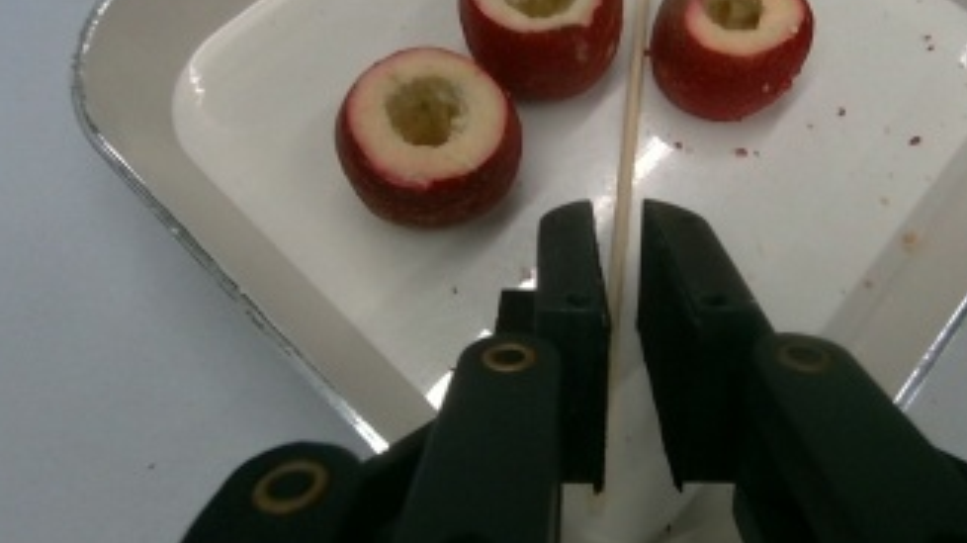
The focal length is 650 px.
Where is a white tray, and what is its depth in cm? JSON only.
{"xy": [870, 191], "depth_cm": 12.1}
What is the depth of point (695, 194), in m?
0.120
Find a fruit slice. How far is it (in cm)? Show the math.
Location: (428, 129)
Opposite edges: (387, 57), (468, 219)
Apparent span = √((468 - 387)² + (219 - 57)²) = 181 px
Physical span ≈ 3.0 cm
Depth = focal length · physical span / apparent span = 650 · 3.0 / 181 = 10.8 cm
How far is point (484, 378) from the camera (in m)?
0.064
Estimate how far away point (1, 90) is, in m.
0.132
